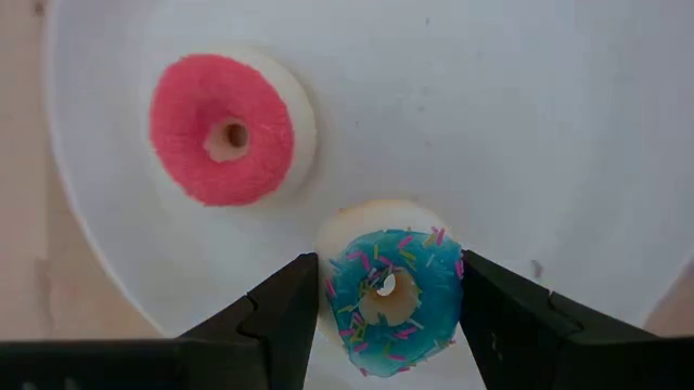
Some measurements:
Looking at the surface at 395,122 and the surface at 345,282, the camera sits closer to the surface at 345,282.
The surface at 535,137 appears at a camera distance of 11.7 cm.
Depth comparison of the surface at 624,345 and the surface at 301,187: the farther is the surface at 301,187.
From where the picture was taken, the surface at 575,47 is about 10.9 cm away.
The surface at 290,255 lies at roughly 12.7 cm from the camera.
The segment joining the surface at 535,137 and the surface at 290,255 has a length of 9.4 cm.
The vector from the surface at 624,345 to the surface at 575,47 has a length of 9.9 cm.
